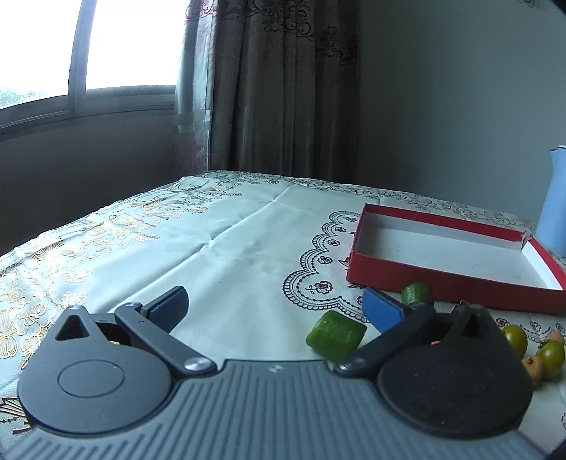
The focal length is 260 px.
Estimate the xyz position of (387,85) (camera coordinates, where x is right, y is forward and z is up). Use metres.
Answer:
(0.558, 1.104, 0.697)

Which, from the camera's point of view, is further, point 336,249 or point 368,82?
point 368,82

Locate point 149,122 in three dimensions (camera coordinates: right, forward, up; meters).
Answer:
(-0.433, 0.783, 0.349)

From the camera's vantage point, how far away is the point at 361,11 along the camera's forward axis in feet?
3.389

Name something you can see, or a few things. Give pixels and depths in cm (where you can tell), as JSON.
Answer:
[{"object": "green cucumber chunk", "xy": [336, 334], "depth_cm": 16.4}, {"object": "window", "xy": [88, 52]}, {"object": "red box", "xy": [449, 280], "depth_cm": 20.9}, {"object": "blue kettle", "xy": [553, 201]}, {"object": "brown curtain", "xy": [283, 89], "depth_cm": 88.0}, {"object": "table", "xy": [229, 248], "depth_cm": 32.2}]

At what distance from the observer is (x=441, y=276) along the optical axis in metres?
0.212

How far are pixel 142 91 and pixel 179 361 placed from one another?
934mm

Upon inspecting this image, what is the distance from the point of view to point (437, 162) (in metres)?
1.042

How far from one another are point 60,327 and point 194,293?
0.566 ft

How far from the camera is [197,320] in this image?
7.98 inches

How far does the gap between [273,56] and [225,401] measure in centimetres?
100.4

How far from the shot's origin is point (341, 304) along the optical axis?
230 millimetres

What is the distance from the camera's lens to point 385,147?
1.210 meters

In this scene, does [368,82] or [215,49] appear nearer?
[215,49]

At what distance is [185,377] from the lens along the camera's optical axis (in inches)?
2.27

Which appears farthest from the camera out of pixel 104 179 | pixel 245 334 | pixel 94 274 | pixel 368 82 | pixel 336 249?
pixel 368 82

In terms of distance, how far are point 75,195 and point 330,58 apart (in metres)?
1.213

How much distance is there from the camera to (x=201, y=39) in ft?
2.232
